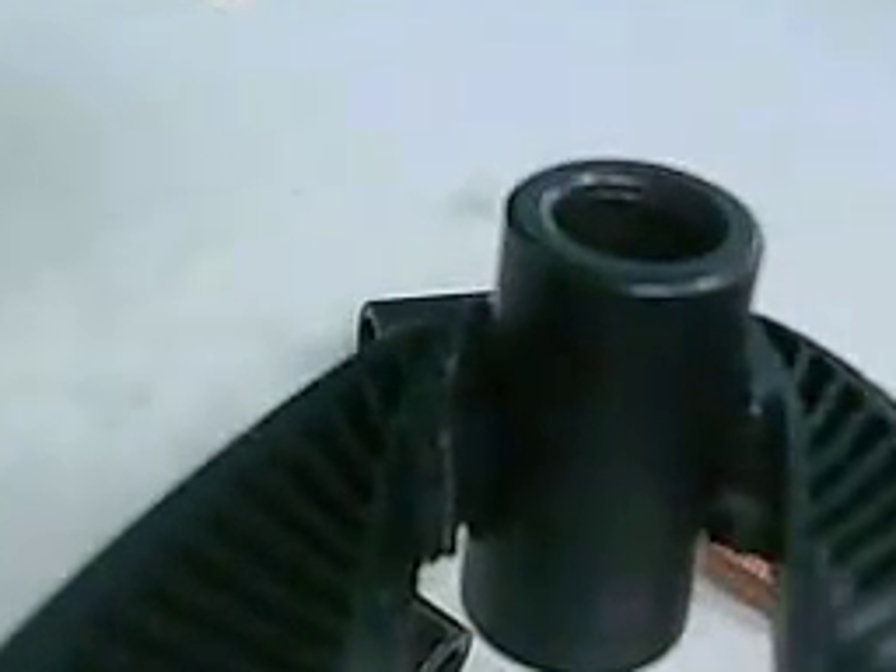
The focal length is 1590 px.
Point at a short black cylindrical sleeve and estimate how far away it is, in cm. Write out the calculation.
Location: (621, 442)
Edge pixels: (463, 396), (746, 443)
Size in pixels = √((746 − 463)² + (443 − 396)²) = 287 px
True size ≈ 2.2 cm
Depth = focal length × true size ÷ size in pixels = 1590 × 2.2 ÷ 287 = 12.2 cm
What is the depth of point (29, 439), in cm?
26.4
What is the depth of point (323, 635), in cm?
9.4
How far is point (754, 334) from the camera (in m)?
0.128
